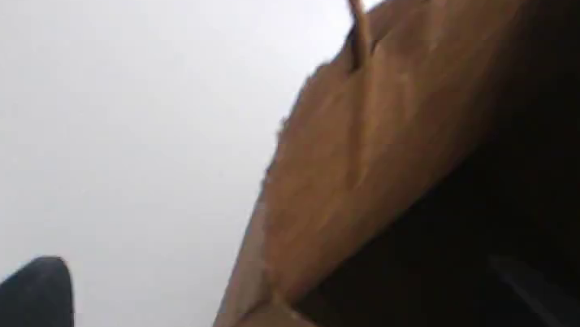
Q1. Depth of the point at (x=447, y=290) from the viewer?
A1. approximately 40.0 cm

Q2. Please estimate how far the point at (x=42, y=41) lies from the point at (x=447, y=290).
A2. approximately 26.1 cm

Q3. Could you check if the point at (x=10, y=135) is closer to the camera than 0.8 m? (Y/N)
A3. Y

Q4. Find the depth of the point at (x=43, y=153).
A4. approximately 38.2 cm

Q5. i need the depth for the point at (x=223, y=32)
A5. approximately 42.8 cm

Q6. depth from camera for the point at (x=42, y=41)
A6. approximately 40.4 cm

